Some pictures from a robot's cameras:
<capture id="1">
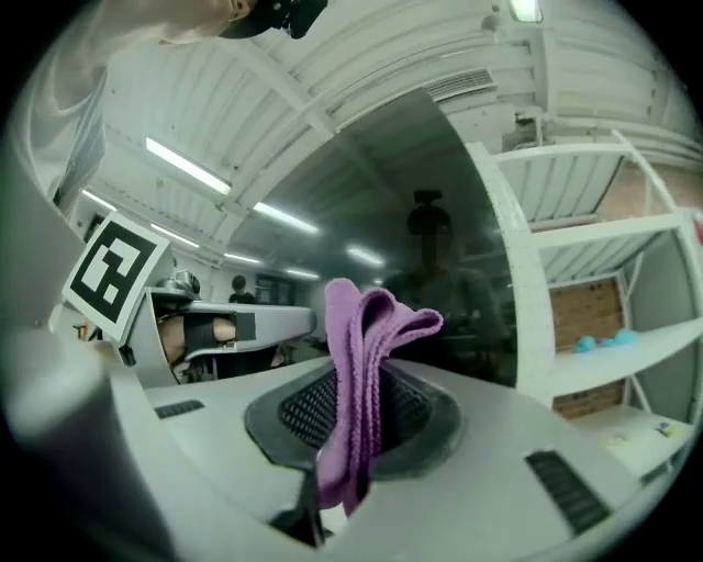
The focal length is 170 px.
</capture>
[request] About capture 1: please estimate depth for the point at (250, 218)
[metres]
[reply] 0.66 m
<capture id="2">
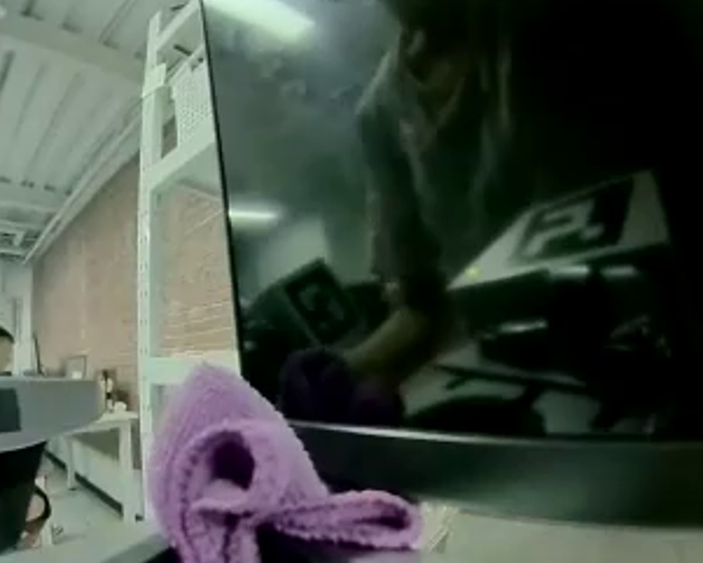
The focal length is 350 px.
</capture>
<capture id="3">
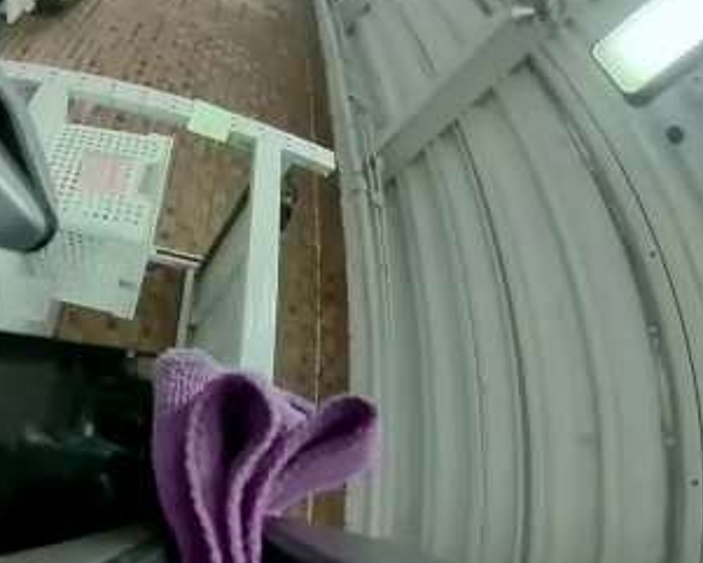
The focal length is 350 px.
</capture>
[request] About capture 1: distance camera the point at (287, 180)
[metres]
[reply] 0.50 m
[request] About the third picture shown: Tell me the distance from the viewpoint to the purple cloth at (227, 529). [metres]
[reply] 0.07 m
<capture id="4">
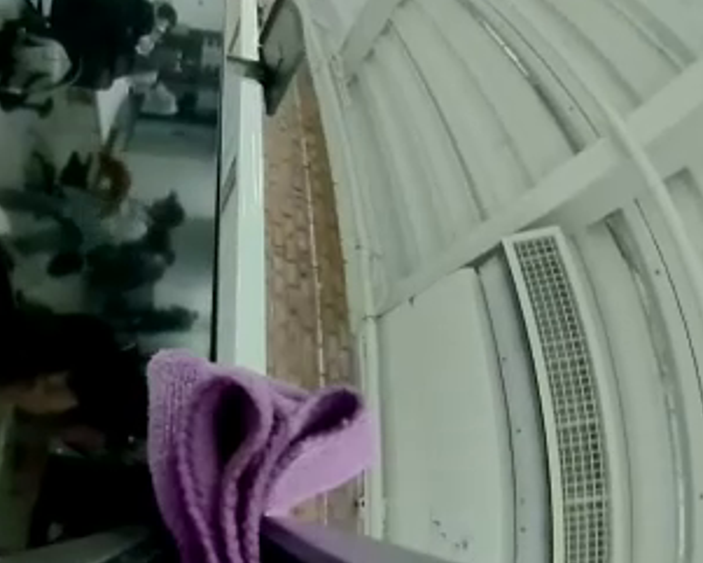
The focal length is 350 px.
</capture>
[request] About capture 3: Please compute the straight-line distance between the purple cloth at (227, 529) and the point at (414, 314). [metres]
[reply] 1.69 m
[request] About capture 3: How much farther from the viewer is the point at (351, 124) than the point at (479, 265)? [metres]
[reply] 0.41 m
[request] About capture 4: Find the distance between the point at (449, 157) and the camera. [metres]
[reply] 1.74 m
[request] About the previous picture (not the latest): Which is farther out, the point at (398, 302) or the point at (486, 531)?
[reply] the point at (398, 302)
